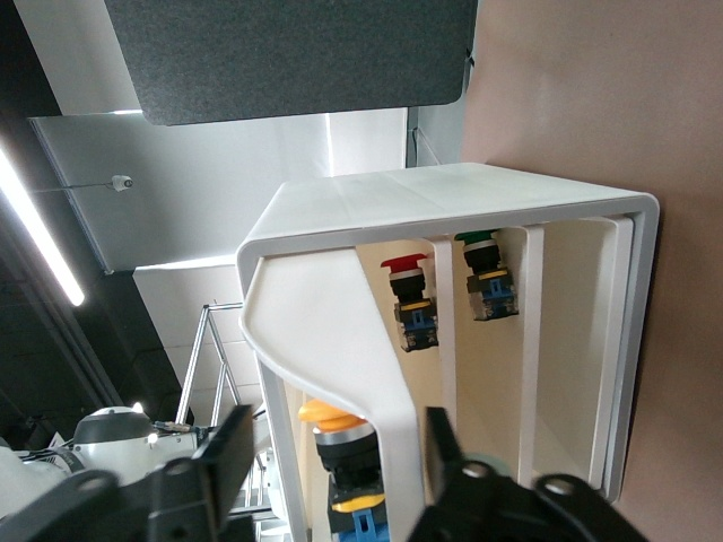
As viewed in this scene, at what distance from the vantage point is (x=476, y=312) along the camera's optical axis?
37.6 centimetres

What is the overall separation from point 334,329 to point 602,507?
123 mm

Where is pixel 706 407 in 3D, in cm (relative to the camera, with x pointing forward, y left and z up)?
(28.6, -22.5, -8.7)

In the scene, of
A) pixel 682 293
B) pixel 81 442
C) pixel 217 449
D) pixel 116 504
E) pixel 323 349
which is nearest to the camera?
pixel 116 504

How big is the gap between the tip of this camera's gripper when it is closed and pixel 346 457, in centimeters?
3.5

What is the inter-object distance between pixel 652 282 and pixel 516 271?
0.097m

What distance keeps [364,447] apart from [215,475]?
0.082 m

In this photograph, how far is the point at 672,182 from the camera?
11.64 inches

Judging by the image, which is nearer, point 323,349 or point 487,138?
point 323,349

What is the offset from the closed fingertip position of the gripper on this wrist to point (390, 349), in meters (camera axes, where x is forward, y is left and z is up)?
(0.016, -0.021, 0.032)

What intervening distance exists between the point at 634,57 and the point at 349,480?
0.348m

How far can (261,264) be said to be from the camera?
272 mm

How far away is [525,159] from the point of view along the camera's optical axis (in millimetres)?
506

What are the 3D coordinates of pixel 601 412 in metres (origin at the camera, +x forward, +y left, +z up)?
(0.367, -0.200, -0.116)

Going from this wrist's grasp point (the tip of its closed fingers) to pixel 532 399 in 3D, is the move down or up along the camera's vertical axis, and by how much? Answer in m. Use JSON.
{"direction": "down", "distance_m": 0.038}

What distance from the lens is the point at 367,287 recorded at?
0.768 feet

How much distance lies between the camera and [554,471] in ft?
1.372

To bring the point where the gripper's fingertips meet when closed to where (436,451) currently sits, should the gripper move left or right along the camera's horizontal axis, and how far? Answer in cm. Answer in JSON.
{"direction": "right", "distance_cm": 3.2}

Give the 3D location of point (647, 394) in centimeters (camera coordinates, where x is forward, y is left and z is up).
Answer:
(34.0, -22.2, -9.3)

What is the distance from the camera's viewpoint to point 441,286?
30.8cm

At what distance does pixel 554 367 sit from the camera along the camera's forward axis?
1.403 feet

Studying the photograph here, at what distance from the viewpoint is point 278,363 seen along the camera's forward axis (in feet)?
0.567

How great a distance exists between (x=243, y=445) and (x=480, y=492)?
0.085 metres

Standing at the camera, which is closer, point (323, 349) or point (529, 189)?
point (323, 349)

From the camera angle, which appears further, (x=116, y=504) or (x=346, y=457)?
(x=346, y=457)

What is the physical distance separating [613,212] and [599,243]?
4.4 centimetres

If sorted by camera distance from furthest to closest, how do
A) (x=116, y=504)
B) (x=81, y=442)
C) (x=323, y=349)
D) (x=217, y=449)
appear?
(x=81, y=442), (x=323, y=349), (x=217, y=449), (x=116, y=504)
